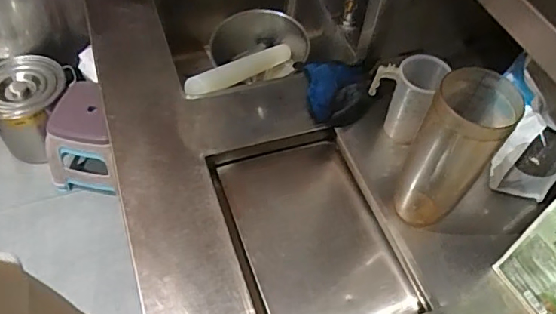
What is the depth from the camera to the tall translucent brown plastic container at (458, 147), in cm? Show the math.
Opposite edges: (500, 74), (402, 221)
Actual size across the view ~ 21.6 cm
Apparent size = sqrt((500 - 402)**2 + (221 - 74)**2) = 177 px
Focal length ~ 490 px
Distance from the camera = focal length * actual size / apparent size = 490 * 21.6 / 177 = 59.8 cm
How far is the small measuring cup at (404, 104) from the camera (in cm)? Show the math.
Opposite edges: (433, 55), (389, 137)
Actual size across the view ~ 14.0 cm
Apparent size = sqrt((433 - 389)**2 + (137 - 55)**2) = 93 px
Distance from the camera = focal length * actual size / apparent size = 490 * 14.0 / 93 = 73.8 cm
